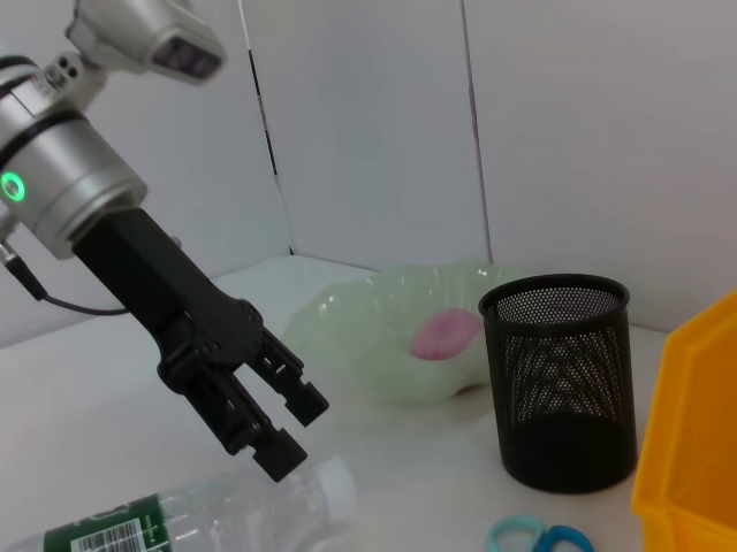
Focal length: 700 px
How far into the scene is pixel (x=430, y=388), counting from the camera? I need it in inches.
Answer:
18.8in
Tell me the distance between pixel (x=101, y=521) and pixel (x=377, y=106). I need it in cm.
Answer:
53.5cm
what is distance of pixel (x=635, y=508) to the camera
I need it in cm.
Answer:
27.3cm
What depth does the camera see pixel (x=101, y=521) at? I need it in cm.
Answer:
33.4cm
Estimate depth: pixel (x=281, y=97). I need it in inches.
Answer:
35.6in
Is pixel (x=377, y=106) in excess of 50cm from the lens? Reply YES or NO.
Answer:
YES
